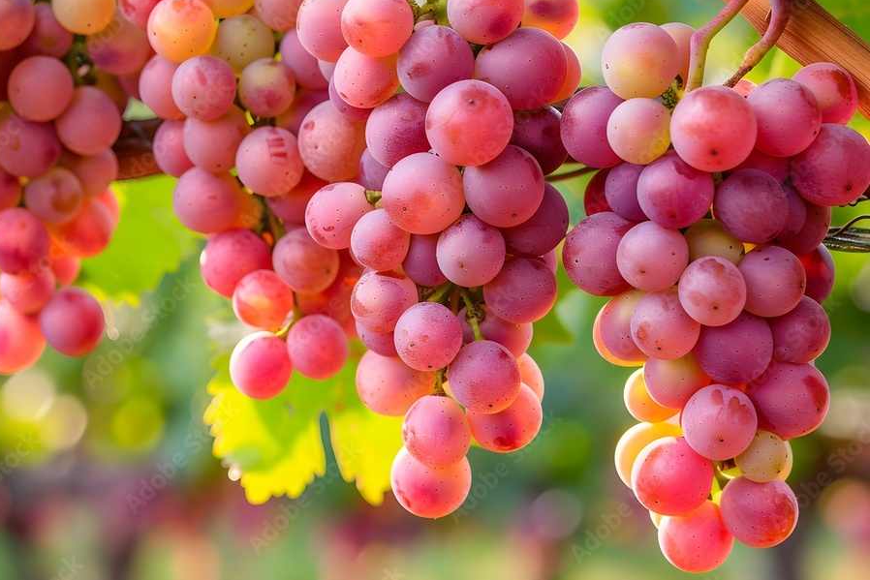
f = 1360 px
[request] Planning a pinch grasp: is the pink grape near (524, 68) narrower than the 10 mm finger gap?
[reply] no
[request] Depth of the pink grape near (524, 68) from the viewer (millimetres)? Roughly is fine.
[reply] 310
